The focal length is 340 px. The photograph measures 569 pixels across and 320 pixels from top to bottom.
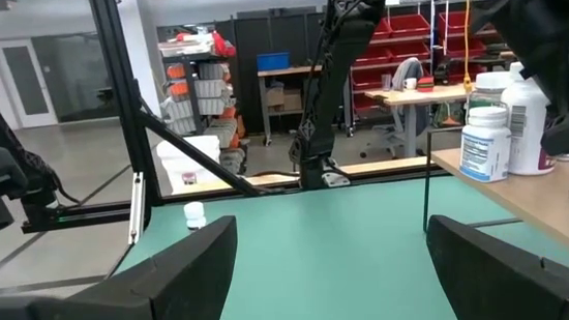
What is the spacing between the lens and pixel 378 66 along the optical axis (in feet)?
13.340

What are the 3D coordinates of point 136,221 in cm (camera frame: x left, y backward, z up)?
(29.0, -66.1, -12.0)

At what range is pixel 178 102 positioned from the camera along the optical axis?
2.640 m

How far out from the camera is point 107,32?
24.91 inches

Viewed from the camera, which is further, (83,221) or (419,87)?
(419,87)

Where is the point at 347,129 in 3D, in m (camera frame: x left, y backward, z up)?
(-0.801, -4.244, 0.379)

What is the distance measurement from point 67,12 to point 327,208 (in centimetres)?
514.4

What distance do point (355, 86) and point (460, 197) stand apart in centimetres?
361.5

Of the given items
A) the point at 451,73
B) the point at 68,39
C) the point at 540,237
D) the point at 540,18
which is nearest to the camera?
the point at 540,18

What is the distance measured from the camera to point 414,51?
4.169m

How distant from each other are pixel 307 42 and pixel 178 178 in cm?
247.4

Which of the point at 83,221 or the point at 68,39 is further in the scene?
the point at 68,39

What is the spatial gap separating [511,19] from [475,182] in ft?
0.615

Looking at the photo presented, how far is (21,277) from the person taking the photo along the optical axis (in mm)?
2050

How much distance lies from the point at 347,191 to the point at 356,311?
1.172 feet

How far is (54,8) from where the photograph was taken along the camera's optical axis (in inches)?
173.79

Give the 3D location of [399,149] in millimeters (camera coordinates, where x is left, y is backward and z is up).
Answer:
(-1180, -3365, 104)

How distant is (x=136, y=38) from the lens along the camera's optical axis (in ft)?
16.043

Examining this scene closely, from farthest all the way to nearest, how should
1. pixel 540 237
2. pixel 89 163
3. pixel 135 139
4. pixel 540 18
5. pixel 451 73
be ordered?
pixel 89 163 → pixel 451 73 → pixel 135 139 → pixel 540 237 → pixel 540 18

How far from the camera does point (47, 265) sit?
2145mm

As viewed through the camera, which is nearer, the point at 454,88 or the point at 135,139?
the point at 135,139

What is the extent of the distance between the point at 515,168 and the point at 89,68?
17.355ft

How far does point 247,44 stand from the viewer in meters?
3.978
